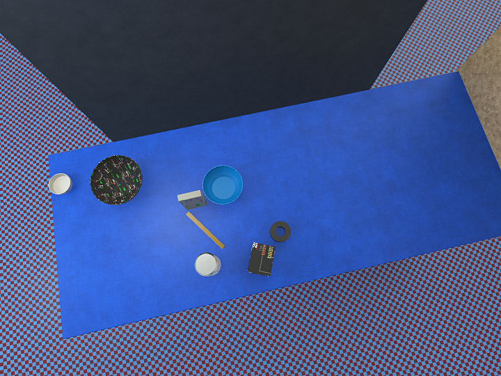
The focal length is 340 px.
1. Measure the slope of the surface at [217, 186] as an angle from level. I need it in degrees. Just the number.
0
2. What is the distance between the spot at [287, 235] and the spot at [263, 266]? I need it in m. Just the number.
0.14
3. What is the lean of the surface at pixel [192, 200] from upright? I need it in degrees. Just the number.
1
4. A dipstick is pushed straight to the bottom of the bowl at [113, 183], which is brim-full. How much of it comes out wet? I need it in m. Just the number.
0.06
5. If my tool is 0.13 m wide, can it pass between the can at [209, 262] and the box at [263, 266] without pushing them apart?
no
